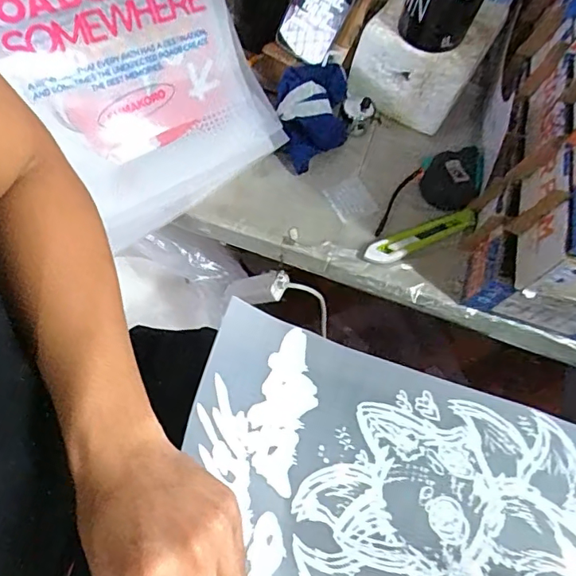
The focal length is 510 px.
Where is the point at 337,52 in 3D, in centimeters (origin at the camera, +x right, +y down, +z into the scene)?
(5.8, -30.7, 71.0)

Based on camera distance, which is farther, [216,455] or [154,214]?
[154,214]

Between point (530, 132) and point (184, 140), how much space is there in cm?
41.8

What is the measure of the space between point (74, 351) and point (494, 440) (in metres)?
0.350

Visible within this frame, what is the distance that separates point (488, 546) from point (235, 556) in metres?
0.243

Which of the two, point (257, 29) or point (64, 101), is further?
point (257, 29)

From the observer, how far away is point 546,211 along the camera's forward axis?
567 mm

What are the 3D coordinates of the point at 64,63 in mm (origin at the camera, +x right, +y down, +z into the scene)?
(-261, -259, 576)

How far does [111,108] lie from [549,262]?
51.6 cm

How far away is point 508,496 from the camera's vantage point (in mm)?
436

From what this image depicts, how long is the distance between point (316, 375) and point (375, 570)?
155 millimetres

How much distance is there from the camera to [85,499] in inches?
10.36

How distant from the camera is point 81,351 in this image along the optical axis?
28.7 centimetres

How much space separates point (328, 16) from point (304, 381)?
513mm

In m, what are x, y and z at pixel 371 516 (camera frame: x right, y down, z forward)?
(0.062, 0.180, 0.408)

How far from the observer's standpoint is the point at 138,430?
11.28 inches

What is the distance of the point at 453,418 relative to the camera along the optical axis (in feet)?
1.502

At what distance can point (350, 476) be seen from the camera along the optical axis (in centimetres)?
41.8

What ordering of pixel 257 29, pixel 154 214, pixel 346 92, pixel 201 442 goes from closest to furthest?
pixel 201 442, pixel 154 214, pixel 346 92, pixel 257 29

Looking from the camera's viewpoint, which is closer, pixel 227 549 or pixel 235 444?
pixel 227 549

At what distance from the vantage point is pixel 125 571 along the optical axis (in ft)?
0.742

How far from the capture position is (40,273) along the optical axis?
286 millimetres

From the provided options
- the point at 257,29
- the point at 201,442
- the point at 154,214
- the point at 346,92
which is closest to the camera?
the point at 201,442
